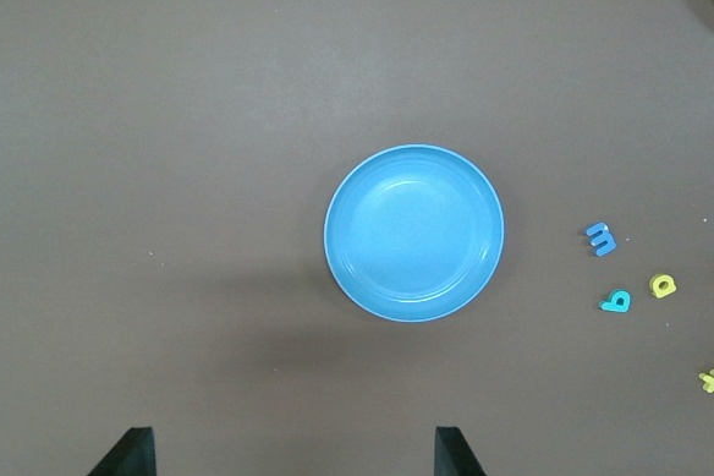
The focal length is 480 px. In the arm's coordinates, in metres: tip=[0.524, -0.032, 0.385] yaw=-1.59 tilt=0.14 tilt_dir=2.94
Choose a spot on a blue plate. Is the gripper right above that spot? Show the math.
Blue plate: pixel (413, 235)
Going straight down, the gripper lands at: (325, 242)
Gap right in the image ≈ 0.099 m
Gap up in the image ≈ 0.002 m
Image right, in the arm's axes = (cos(yaw), sin(yaw)) = (cos(-1.59), sin(-1.59)) = (-0.019, -1.000)
Image up, in the arm's axes = (-sin(yaw), cos(yaw)) = (1.000, -0.019)
Move = gap right × image right + gap up × image up = 0.099 × (-0.019, -1.000) + 0.002 × (1.000, -0.019) = (0.000, -0.099) m
Goal = tip + move = (0.524, -0.032) + (0.000, -0.099) = (0.524, -0.131) m
Distance to move = √(0.000² + (-0.099)²) = 0.099 m
Lined up (within 0.02 m)? 0.099 ≥ 0.02, so no
